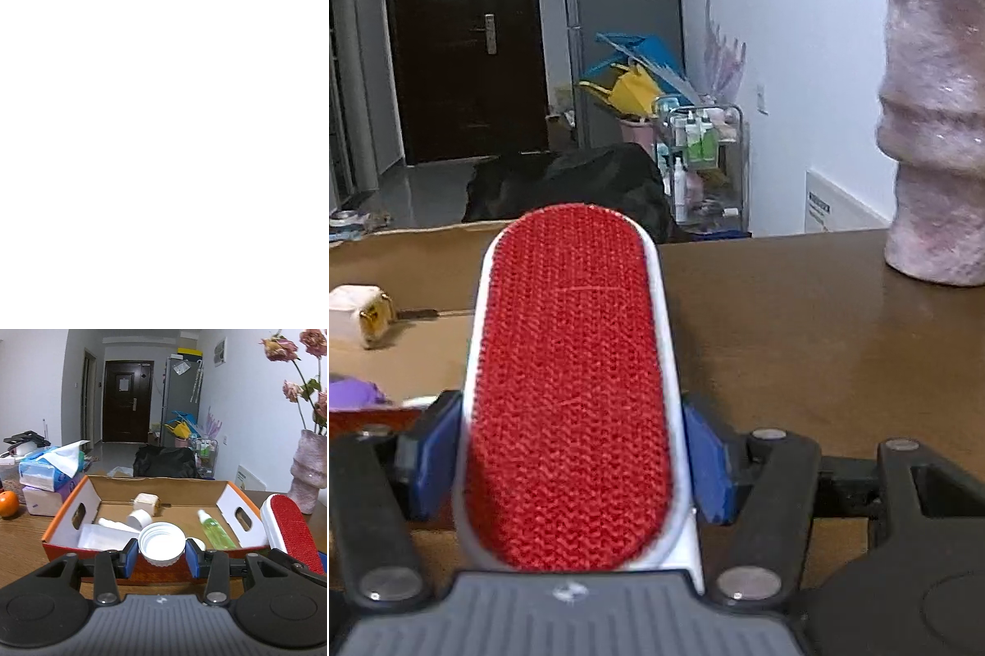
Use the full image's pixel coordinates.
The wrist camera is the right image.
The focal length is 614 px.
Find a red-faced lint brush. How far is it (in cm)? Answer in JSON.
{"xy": [572, 383], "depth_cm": 13.5}
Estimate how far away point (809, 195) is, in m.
1.395
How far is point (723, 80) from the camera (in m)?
2.116
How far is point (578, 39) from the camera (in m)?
2.800
